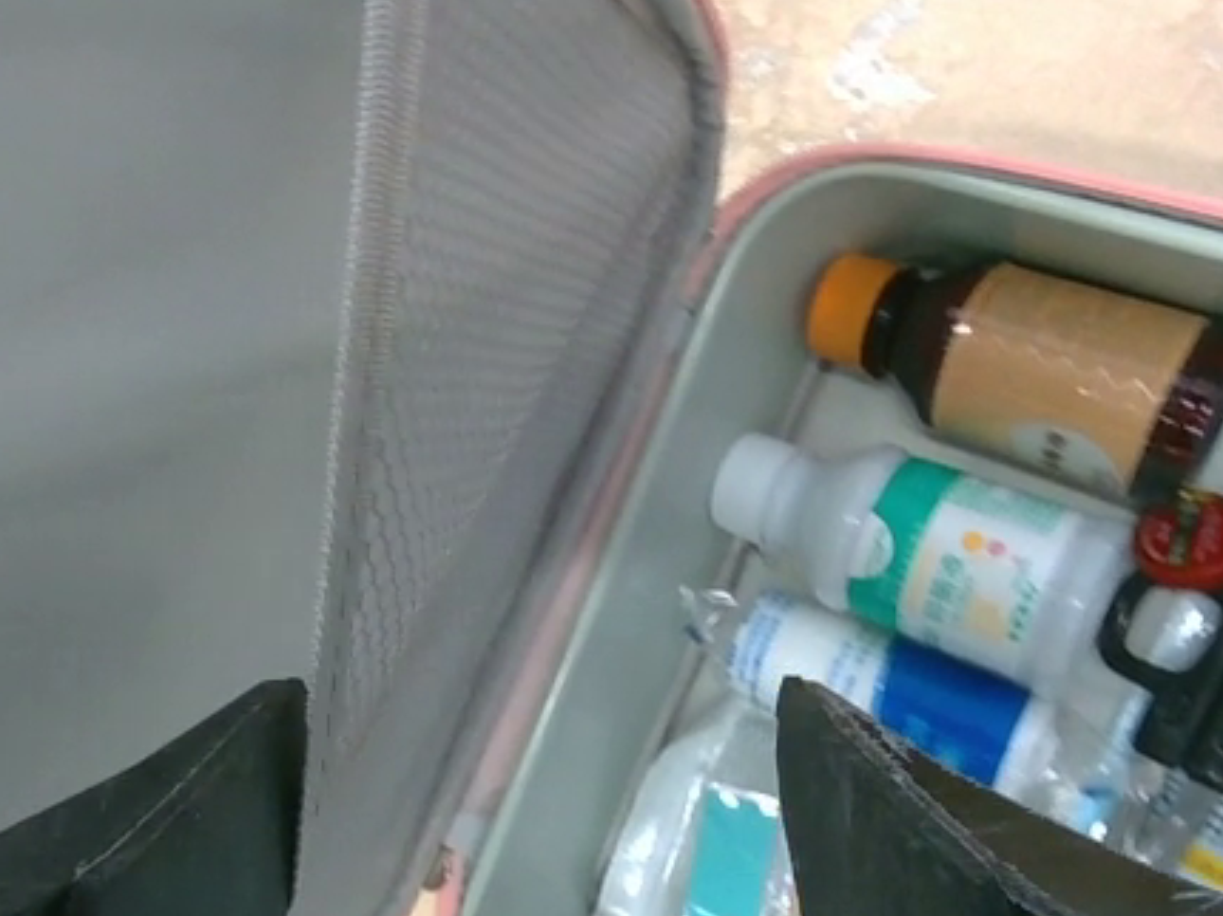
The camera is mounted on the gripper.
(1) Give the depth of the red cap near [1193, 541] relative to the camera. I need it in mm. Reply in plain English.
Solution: Seen from the camera, the red cap near [1193, 541] lies at a depth of 263 mm.
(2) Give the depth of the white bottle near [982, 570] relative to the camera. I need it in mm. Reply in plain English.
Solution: Seen from the camera, the white bottle near [982, 570] lies at a depth of 260 mm.
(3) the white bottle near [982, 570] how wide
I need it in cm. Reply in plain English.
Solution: The white bottle near [982, 570] has a width of 4.2 cm.
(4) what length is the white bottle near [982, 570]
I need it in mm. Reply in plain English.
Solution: Physically, the white bottle near [982, 570] is about 100 mm in length.
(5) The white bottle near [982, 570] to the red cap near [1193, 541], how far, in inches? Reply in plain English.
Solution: The Euclidean distance from the white bottle near [982, 570] to the red cap near [1193, 541] measures 2.0 in.
